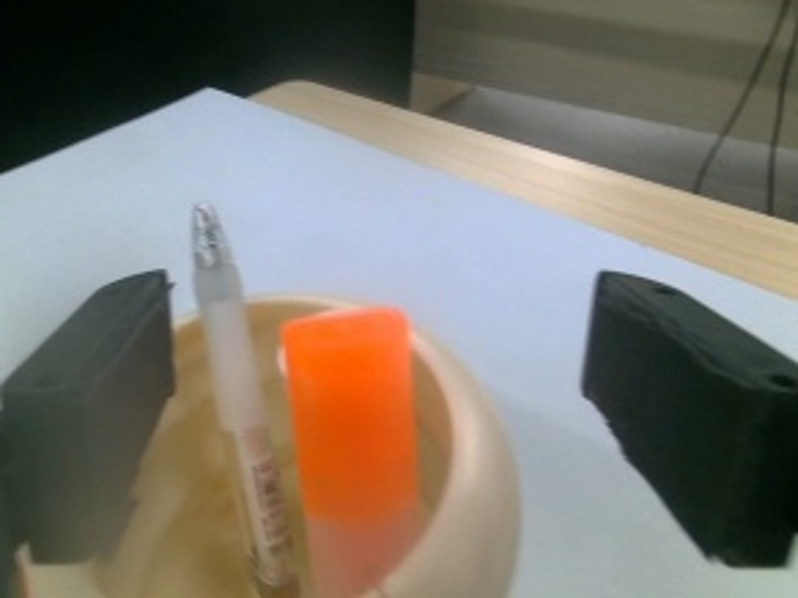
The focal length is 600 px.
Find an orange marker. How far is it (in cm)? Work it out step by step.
Location: (349, 344)
Endpoints: (296, 459), (416, 445)
Apparent size = sqrt((416 - 296)**2 + (459 - 445)**2) = 121 px
Actual size ~ 2.3 cm
Distance from the camera = focal length * actual size / apparent size = 600 * 2.3 / 121 = 11.4 cm
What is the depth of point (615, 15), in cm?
124.6
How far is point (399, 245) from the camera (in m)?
0.328
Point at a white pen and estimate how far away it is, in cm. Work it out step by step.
Location: (215, 270)
Endpoints: (218, 405), (261, 397)
Apparent size = sqrt((261 - 218)**2 + (405 - 397)**2) = 44 px
Actual size ~ 1.0 cm
Distance from the camera = focal length * actual size / apparent size = 600 * 1.0 / 44 = 13.6 cm
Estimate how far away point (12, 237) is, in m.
0.373
